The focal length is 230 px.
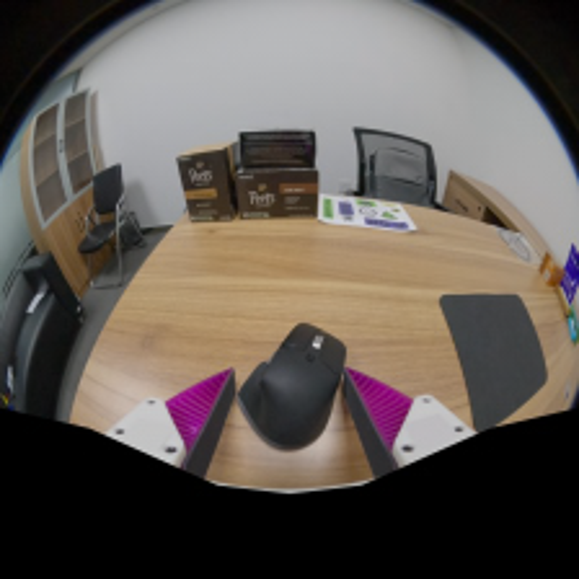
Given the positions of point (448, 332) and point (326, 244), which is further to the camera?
point (326, 244)

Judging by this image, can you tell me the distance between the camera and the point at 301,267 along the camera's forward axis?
0.315 meters

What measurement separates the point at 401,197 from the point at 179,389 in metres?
0.928

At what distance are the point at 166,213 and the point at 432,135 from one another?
2.278 m

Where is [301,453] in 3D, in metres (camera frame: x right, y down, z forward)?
(0.009, 0.138, 0.152)

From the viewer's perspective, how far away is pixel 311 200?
1.280 ft

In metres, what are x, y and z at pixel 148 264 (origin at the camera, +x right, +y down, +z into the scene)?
(-0.242, -0.040, 0.332)

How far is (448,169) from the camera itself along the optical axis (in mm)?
1223

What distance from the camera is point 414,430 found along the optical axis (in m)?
0.071

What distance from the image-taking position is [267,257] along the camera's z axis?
33.3 cm

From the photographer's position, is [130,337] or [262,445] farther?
[130,337]

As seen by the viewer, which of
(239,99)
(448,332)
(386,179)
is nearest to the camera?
(448,332)

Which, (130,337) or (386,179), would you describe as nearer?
(130,337)

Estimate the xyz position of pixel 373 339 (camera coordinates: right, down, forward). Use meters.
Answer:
(0.091, 0.056, 0.230)

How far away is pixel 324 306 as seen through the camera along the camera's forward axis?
0.266 meters

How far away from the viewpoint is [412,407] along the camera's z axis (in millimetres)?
91

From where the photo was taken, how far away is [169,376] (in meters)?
0.199

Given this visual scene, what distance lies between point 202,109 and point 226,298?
5.337ft

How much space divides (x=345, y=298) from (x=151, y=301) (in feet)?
0.859

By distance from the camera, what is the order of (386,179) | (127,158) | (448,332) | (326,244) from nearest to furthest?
(448,332)
(326,244)
(386,179)
(127,158)

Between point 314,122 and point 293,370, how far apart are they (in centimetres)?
156.6

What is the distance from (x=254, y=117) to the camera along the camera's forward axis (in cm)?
118.7

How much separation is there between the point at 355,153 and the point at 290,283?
4.761 ft
